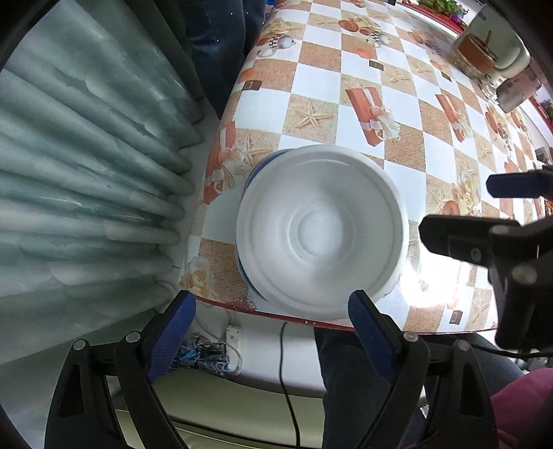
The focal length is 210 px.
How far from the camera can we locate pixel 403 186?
8.29 inches

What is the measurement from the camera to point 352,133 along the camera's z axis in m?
0.219

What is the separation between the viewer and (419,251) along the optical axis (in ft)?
0.670

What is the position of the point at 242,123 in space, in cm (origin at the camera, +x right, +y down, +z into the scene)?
(-3.4, -13.0, 22.3)

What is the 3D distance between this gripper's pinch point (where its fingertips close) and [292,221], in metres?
0.080

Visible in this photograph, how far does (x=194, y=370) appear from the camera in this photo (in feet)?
2.115

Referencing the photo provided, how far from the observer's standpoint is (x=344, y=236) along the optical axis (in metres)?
0.190

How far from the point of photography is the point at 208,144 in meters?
0.809

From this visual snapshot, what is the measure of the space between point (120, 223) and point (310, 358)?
792 millimetres

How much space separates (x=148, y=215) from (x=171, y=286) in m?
0.308

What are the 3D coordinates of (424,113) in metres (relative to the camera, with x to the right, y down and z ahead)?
(0.219, -0.176, 0.211)

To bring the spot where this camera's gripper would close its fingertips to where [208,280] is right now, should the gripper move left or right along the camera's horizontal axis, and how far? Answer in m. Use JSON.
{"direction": "left", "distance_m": 0.067}

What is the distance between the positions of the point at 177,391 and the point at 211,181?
0.642 metres

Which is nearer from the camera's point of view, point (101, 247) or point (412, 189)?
point (412, 189)

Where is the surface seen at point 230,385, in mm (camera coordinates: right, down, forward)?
(-144, 517, 605)

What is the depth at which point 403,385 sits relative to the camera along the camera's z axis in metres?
0.042

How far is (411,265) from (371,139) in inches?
6.06

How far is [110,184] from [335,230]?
54.5cm

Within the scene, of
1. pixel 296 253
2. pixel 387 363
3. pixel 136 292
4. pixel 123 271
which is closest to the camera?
pixel 387 363

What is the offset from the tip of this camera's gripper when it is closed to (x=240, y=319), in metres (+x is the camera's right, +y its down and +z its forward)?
(-0.117, 0.275, 0.627)

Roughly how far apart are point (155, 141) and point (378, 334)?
2.329 feet

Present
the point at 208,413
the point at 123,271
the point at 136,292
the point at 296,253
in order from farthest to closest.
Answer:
the point at 136,292 → the point at 123,271 → the point at 208,413 → the point at 296,253

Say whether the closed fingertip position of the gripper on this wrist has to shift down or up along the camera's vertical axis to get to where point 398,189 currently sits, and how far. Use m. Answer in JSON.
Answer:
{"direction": "up", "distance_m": 0.089}

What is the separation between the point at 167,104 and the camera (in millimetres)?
515

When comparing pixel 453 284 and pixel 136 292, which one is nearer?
pixel 453 284

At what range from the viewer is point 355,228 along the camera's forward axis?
0.606ft
